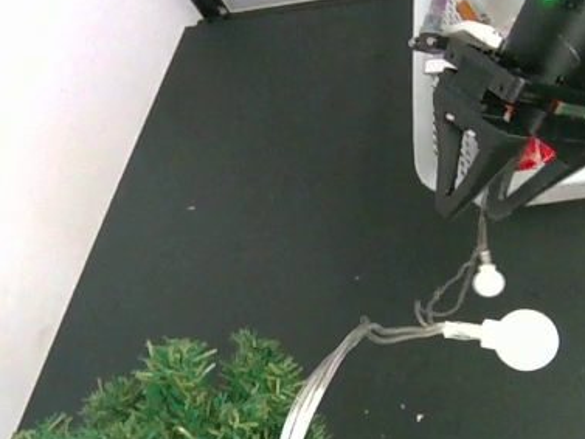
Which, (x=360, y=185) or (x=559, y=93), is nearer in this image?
(x=559, y=93)

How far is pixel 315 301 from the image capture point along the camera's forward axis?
625mm

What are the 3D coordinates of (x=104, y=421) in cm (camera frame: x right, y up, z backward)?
(-12.0, -12.9, -37.5)

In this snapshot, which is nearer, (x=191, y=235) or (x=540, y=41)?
(x=540, y=41)

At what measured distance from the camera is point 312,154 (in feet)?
2.37

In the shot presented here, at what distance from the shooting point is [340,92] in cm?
75.3

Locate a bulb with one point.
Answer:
[526, 338]

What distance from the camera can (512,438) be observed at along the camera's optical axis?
1.590 feet

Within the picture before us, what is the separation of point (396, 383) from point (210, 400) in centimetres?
24.4

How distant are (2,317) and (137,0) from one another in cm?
46.8

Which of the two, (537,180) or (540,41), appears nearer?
(540,41)

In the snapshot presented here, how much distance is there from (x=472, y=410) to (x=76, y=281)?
52.6 centimetres

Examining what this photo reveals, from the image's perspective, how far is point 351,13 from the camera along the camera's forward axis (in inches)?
31.89

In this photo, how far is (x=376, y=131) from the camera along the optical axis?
0.70 metres

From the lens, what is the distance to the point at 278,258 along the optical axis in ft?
2.20

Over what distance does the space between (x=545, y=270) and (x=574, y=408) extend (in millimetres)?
123

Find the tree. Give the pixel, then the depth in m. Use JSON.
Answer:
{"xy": [163, 436], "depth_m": 0.342}

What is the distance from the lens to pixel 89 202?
0.81 metres

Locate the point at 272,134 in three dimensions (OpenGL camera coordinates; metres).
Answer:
(-0.026, 0.104, -0.767)
